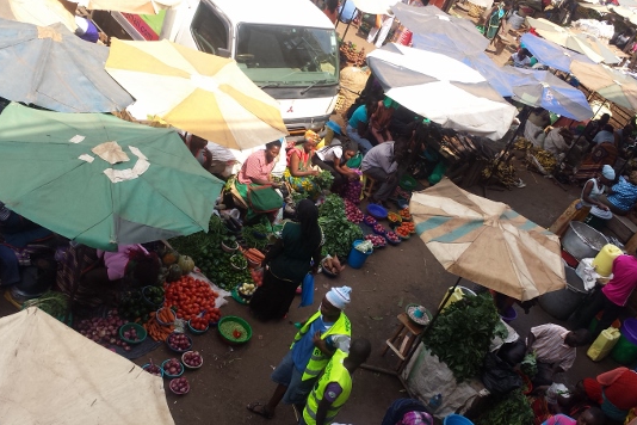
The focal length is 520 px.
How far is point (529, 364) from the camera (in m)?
6.371
